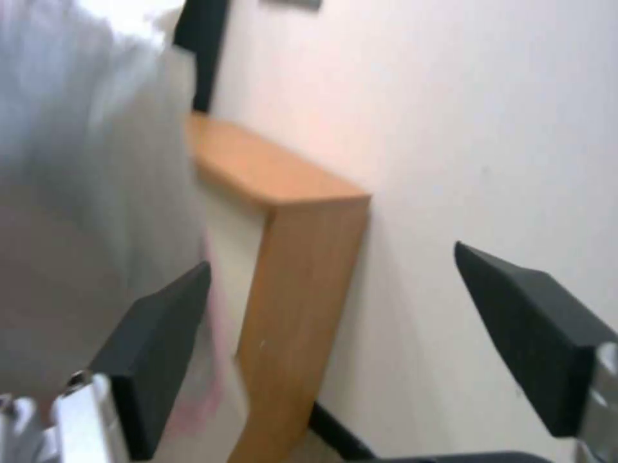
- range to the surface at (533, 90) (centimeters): 49.4
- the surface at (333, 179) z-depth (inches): 24.2
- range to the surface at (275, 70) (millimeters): 733
